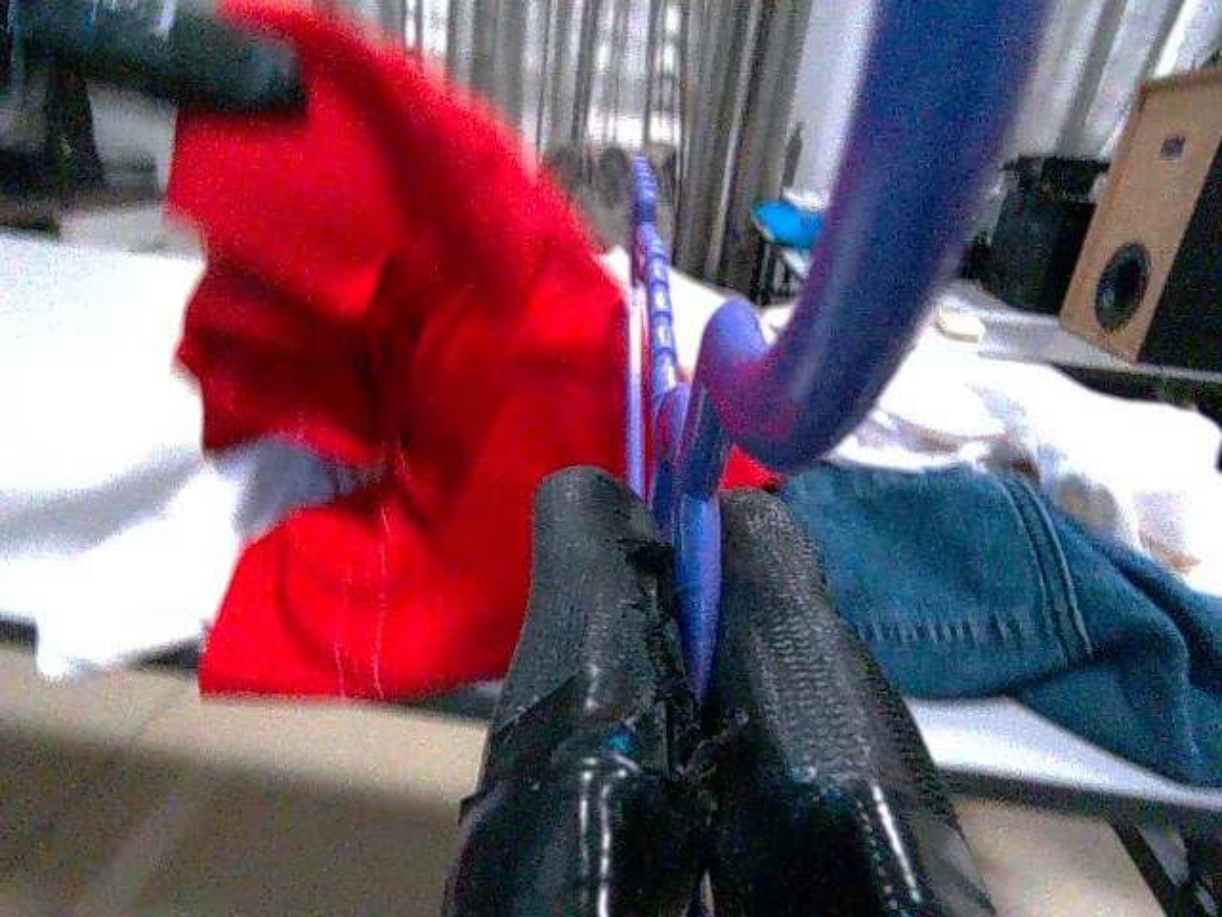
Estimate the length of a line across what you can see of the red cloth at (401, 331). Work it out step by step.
Physical size ≈ 22.5 cm
Edges: (384, 49), (423, 691)
Apparent size = √((423 − 384)² + (691 − 49)²) = 643 px
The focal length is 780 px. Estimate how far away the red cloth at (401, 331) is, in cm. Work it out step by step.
Distance = focal length × physical size ÷ apparent size = 780 × 22.5 ÷ 643 = 27.3 cm
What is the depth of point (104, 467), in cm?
41.2
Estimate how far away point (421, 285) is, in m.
0.289
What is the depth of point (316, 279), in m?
0.279
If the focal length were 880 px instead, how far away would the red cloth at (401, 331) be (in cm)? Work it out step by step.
Distance = focal length × physical size ÷ apparent size = 880 × 22.5 ÷ 643 = 30.8 cm
